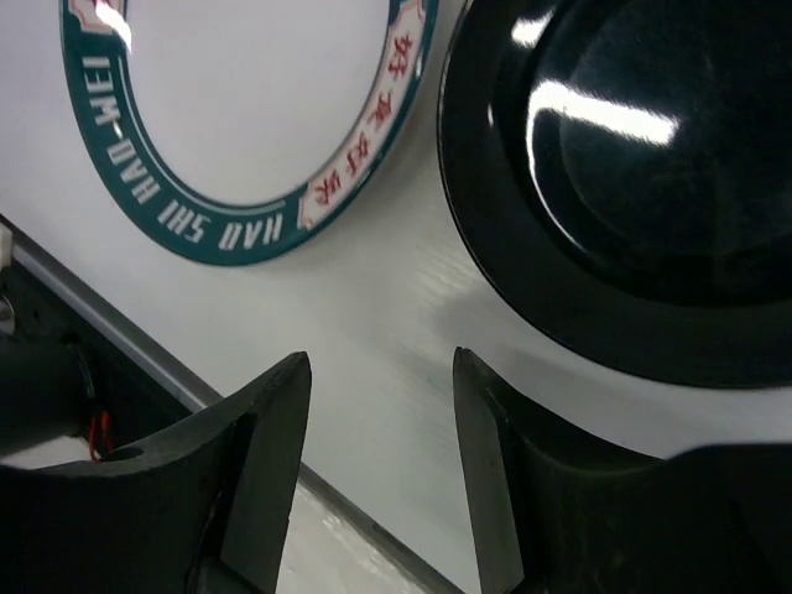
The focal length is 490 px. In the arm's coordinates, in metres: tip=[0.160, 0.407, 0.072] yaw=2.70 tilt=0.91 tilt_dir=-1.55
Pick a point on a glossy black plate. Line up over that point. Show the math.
Glossy black plate: pixel (614, 135)
Where the gripper would land: (438, 342)
Error right in the image ~ 0.061 m
Error up in the image ~ 0.068 m
Image right, in the arm's axes = (cos(yaw), sin(yaw)) = (cos(2.70), sin(2.70)) = (-0.904, 0.427)
Image up, in the arm's axes = (-sin(yaw), cos(yaw)) = (-0.427, -0.904)
Move = error right * image right + error up * image up = 0.061 * (-0.904, 0.427) + 0.068 * (-0.427, -0.904) = (-0.084, -0.035) m
Target = tip + move = (0.160, 0.407) + (-0.084, -0.035) = (0.076, 0.372) m
Distance to move = sqrt((-0.084)**2 + (-0.035)**2) = 0.091 m
Lined up before the move (within 0.02 m)? 0.091 >= 0.02, so no
